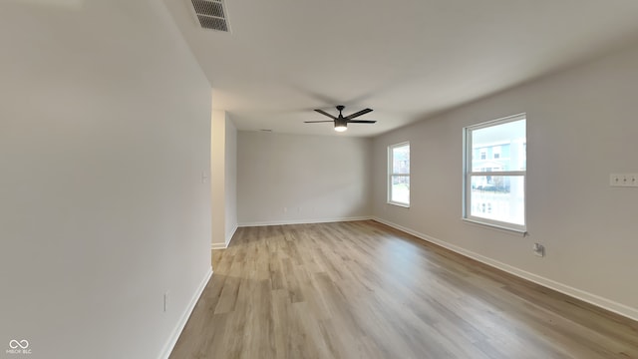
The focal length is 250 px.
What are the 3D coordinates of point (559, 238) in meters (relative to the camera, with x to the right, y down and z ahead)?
(2.62, 0.65, 2.72)

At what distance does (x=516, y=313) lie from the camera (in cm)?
227

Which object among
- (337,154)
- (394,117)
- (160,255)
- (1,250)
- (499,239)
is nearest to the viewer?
(1,250)

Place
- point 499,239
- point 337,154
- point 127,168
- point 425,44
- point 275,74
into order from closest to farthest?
point 127,168, point 425,44, point 275,74, point 499,239, point 337,154

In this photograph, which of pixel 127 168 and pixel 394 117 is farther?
pixel 394 117

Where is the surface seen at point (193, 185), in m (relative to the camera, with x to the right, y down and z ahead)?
(-1.19, 0.06, 2.38)

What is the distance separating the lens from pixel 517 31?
1927 millimetres

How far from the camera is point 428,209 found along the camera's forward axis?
4.82 meters

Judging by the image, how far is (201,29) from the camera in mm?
1894

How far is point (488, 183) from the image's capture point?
364 cm

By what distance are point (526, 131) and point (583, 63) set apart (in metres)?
0.80

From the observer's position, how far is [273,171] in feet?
20.9

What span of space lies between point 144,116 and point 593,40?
3.43m

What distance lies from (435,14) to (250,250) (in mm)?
3920

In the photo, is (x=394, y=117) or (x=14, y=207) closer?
(x=14, y=207)

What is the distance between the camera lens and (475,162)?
3.88 m

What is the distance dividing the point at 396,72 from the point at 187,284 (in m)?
2.92

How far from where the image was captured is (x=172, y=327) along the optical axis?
185 cm

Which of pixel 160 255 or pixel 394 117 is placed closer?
pixel 160 255

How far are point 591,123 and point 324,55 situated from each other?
2712mm

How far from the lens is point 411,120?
16.3 feet

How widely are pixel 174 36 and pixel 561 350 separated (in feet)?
11.9

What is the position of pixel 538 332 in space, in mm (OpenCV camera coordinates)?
(1753, 1220, 1991)
